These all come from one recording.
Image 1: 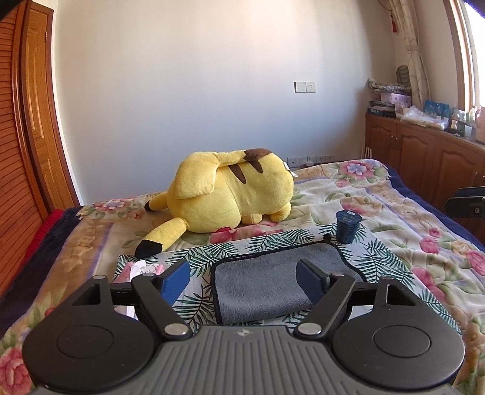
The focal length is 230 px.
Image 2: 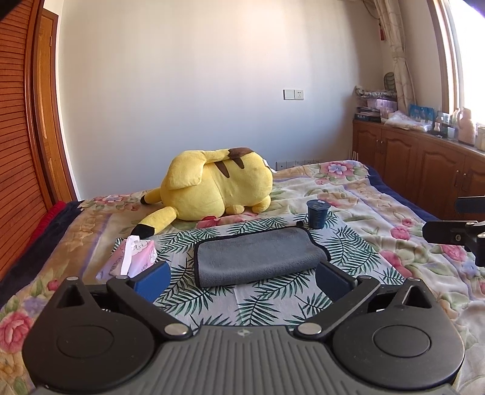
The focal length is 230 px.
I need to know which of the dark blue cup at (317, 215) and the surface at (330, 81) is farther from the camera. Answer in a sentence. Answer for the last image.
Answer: For the dark blue cup at (317, 215) versus the surface at (330, 81), the deeper object is the surface at (330, 81).
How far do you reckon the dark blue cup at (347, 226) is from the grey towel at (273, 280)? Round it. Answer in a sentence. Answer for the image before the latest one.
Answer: A straight line from the dark blue cup at (347, 226) to the grey towel at (273, 280) would be 0.23 metres long.
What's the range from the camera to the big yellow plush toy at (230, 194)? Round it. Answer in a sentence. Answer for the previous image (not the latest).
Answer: Measured from the camera, the big yellow plush toy at (230, 194) is 0.64 metres away.
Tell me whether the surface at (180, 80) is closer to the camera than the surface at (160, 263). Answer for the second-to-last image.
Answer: No.
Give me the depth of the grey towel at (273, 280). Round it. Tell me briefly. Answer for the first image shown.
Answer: The grey towel at (273, 280) sits 0.44 metres from the camera.
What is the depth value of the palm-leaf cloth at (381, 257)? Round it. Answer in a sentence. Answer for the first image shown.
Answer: The estimated depth of the palm-leaf cloth at (381, 257) from the camera is 0.47 metres.
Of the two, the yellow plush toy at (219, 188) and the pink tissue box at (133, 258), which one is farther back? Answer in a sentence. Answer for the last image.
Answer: Of the yellow plush toy at (219, 188) and the pink tissue box at (133, 258), the one sitting further away is the yellow plush toy.
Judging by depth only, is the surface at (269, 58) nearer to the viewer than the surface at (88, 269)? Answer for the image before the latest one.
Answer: No.
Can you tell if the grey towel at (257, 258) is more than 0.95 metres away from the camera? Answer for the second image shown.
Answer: No.
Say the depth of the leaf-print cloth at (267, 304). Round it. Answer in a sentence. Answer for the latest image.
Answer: From the lens, the leaf-print cloth at (267, 304) is about 0.39 metres away.
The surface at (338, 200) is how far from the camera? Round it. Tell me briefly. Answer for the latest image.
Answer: The depth of the surface at (338, 200) is 0.81 metres.
